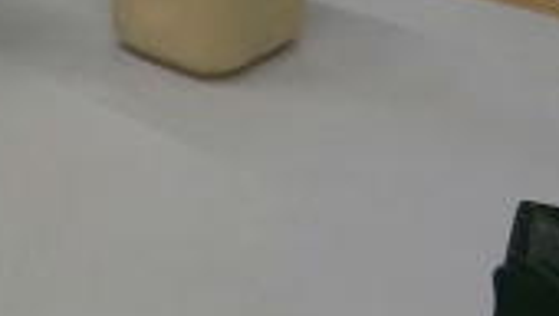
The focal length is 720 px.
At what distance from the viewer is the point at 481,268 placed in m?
0.256

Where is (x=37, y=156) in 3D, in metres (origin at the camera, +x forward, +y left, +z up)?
(0.287, 0.101, 0.001)

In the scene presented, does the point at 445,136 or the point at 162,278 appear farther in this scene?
the point at 445,136

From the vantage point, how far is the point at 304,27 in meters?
0.418

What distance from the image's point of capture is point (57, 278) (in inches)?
8.98

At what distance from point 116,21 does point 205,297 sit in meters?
0.190

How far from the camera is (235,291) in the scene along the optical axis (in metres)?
0.233

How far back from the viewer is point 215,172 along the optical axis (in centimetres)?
28.9

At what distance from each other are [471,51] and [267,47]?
0.363 ft

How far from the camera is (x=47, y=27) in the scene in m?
0.398

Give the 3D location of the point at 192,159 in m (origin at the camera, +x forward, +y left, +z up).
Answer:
(0.295, 0.037, -0.001)

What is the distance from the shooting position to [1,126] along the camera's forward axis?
304mm

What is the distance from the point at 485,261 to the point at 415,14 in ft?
0.714

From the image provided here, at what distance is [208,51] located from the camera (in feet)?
1.120

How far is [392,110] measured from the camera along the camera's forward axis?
34.4 cm

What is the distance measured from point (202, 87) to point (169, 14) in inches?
1.49

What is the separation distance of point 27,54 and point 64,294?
18.8cm

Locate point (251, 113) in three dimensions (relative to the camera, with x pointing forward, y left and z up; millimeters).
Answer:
(332, 14, 20)

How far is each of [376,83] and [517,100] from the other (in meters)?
0.062
